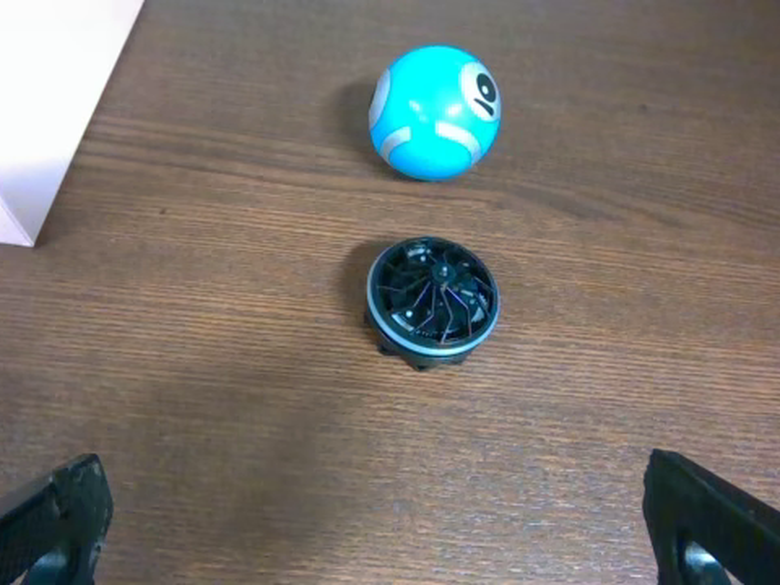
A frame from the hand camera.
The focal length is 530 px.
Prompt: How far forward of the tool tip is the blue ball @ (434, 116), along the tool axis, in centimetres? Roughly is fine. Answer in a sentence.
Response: Measured along the approach axis, the fingertips are short of the blue ball @ (434, 116) by 16 centimetres.

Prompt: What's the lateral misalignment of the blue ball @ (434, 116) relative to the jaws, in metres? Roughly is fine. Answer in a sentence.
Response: In the left-right direction, the blue ball @ (434, 116) is displaced from the claw by 0.03 metres right.

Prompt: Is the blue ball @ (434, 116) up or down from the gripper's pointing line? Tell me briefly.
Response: Move the gripper up.

